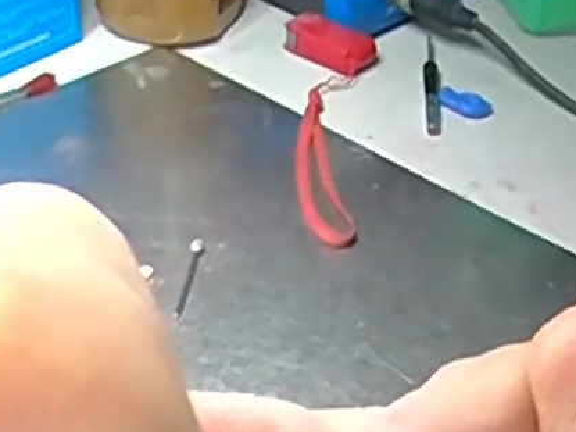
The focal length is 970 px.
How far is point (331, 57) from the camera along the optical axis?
0.475 metres

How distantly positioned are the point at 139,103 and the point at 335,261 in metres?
0.144

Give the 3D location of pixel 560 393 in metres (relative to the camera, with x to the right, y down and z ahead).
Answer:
(0.034, 0.022, 0.119)

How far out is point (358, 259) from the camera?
1.172 feet

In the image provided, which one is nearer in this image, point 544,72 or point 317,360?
point 317,360

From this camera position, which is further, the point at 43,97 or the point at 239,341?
the point at 43,97

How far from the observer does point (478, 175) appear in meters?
0.410

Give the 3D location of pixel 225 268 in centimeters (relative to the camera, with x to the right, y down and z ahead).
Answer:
(-2.3, 1.9, 34.9)

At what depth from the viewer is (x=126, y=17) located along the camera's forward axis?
0.485m

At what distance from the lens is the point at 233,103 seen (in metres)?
0.450

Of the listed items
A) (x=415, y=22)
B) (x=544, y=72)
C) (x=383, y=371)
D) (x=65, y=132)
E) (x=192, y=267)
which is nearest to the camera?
(x=383, y=371)

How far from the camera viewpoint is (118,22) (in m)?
0.488

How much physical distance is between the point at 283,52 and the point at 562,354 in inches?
15.31

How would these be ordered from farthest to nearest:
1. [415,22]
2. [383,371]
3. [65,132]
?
[415,22] > [65,132] > [383,371]

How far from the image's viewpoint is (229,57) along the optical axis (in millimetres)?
488

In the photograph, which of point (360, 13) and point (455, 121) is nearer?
point (455, 121)

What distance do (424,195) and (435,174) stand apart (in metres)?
0.018

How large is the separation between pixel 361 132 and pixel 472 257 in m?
0.096

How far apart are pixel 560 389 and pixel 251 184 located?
282 millimetres

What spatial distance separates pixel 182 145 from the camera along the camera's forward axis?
0.422 metres

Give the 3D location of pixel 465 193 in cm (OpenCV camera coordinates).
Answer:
(7.4, -0.9, 40.2)

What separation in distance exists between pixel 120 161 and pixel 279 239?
0.086m

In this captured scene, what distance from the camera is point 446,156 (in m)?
0.419
